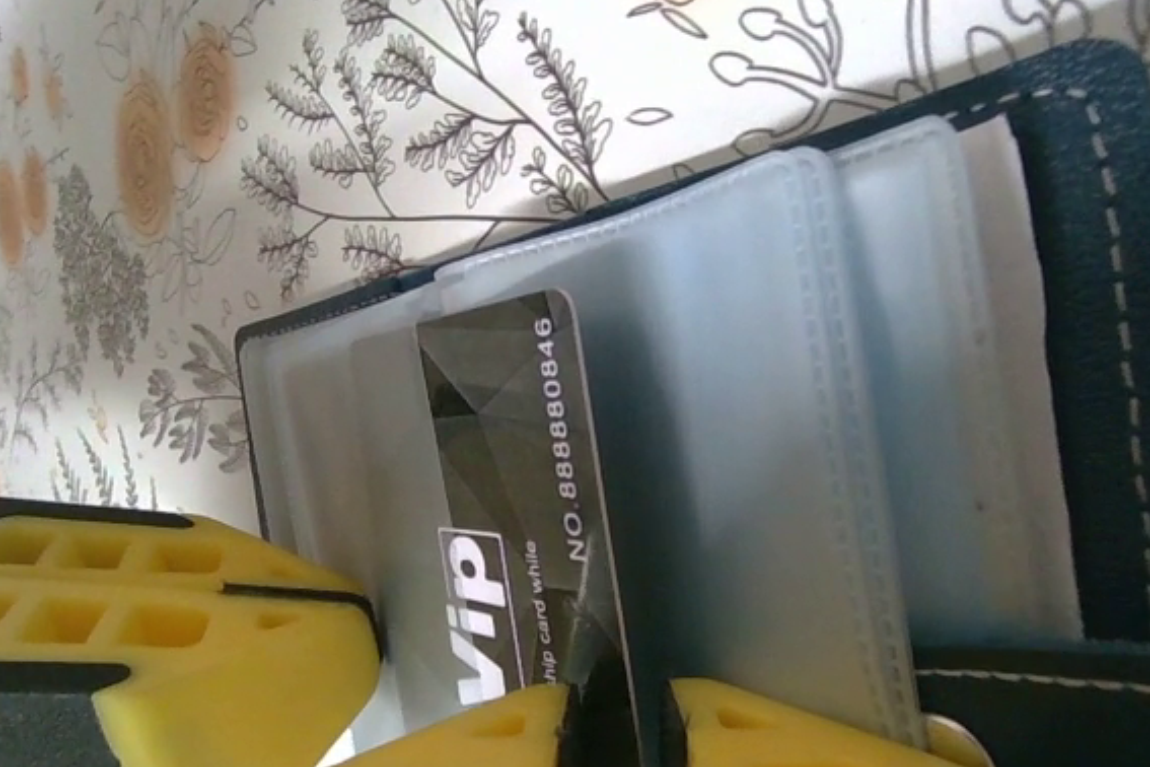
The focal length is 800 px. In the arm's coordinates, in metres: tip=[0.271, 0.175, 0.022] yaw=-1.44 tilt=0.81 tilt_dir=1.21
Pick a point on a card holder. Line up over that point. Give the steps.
Card holder: pixel (1118, 335)
Going straight down, the gripper lands at: (622, 717)
Error right in the picture ≈ 0.047 m
Error up in the picture ≈ 0.044 m
Picture right, in the arm's axes = (cos(yaw), sin(yaw)) = (cos(-1.44), sin(-1.44)) = (0.130, -0.991)
Picture up, in the arm's axes = (-sin(yaw), cos(yaw)) = (0.991, 0.130)
Move = error right × picture right + error up × picture up = 0.047 × (0.130, -0.991) + 0.044 × (0.991, 0.130) = (0.050, -0.041) m
Target = tip + move = (0.271, 0.175) + (0.050, -0.041) = (0.321, 0.134) m
Length of the move = √(0.050² + (-0.041)²) = 0.065 m
Lined up already (within 0.02 m)? 0.065 ≥ 0.02, so no
